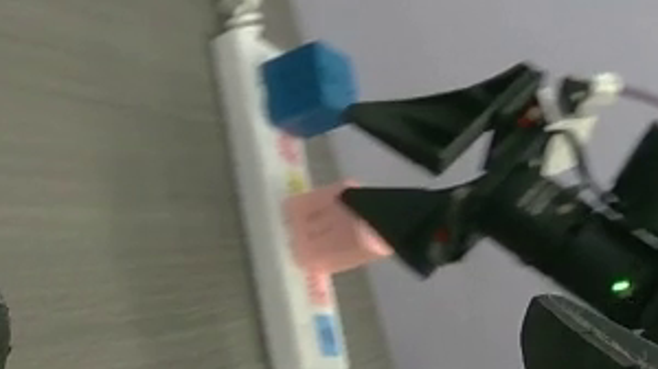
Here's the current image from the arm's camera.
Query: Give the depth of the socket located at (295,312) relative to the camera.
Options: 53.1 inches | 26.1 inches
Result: 26.1 inches
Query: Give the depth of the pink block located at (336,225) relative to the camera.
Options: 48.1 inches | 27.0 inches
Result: 27.0 inches
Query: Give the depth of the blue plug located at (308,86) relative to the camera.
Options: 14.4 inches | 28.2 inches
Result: 28.2 inches
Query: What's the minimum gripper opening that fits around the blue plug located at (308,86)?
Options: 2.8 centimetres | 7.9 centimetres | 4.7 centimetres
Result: 7.9 centimetres
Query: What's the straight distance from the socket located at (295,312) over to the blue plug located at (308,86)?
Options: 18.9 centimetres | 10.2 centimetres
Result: 18.9 centimetres
